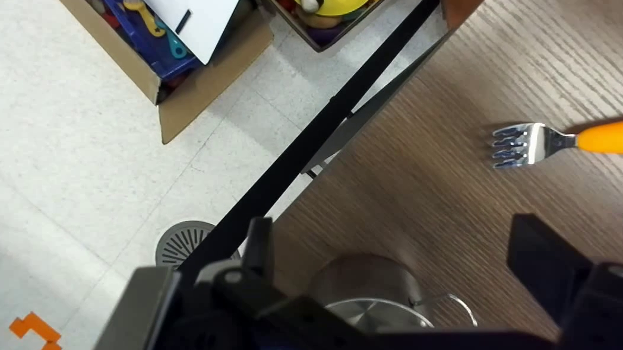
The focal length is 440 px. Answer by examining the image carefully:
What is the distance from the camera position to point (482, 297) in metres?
0.295

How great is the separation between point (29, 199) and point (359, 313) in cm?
111.8

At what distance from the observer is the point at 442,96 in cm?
26.8

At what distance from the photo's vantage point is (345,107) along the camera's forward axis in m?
0.552

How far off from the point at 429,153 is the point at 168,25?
632 mm

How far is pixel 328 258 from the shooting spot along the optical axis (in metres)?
0.302

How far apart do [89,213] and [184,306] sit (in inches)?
43.66

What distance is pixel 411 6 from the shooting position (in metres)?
0.922

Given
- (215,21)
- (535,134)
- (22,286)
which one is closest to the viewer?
(535,134)

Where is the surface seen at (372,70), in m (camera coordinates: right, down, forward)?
(0.086, -0.148, 0.620)

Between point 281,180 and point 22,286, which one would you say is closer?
point 281,180

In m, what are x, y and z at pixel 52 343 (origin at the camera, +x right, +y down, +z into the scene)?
(-0.702, 0.459, 1.189)

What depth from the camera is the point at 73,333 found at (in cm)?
118.4

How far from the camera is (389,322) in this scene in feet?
0.765

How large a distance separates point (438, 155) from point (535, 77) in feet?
0.238

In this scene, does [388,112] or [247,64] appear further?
[247,64]

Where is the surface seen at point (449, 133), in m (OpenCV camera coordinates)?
(0.086, -0.026, 0.272)

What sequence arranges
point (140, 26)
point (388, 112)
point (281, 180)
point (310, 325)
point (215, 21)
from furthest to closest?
1. point (140, 26)
2. point (215, 21)
3. point (281, 180)
4. point (388, 112)
5. point (310, 325)

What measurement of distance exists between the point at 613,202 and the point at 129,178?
3.298 feet

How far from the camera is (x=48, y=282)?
3.786ft

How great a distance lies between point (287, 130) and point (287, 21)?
293mm

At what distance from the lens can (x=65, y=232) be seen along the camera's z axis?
1.108 m
